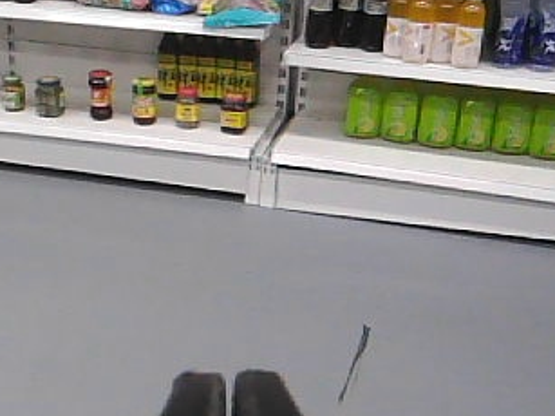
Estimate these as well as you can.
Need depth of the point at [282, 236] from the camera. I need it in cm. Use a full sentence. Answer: The depth of the point at [282, 236] is 231.7 cm.
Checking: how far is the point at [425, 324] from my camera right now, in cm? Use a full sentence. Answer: The camera sees the point at [425, 324] at a depth of 196.3 cm.
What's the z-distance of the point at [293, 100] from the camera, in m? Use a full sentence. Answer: The point at [293, 100] is at a depth of 2.742 m.
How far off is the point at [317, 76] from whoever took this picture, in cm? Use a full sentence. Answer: In this image, the depth of the point at [317, 76] is roughly 271.9 cm.
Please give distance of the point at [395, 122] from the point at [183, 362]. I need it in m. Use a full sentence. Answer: As the crow flies, the point at [395, 122] to the point at [183, 362] is 1.043 m.
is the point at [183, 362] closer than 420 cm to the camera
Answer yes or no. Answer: Yes.
